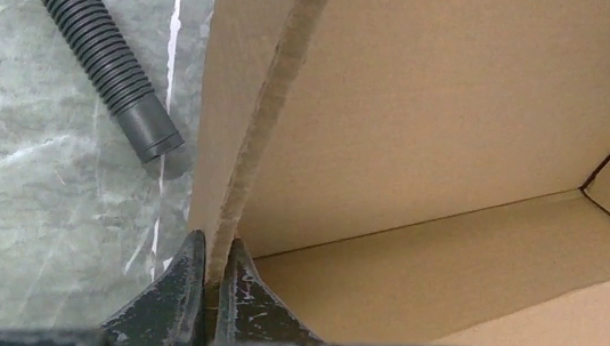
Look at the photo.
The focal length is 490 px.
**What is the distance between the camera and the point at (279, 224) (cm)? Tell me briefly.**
The depth is 19.3 cm.

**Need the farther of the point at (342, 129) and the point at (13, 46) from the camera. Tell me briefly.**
That's the point at (13, 46).

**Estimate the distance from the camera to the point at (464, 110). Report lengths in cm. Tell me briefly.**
Close to 19.2 cm.

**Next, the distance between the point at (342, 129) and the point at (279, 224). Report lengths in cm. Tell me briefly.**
~4.7 cm

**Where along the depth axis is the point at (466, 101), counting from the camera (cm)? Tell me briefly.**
The camera is 18.9 cm from the point at (466, 101).

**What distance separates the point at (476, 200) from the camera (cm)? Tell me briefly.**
24.8 cm or so.

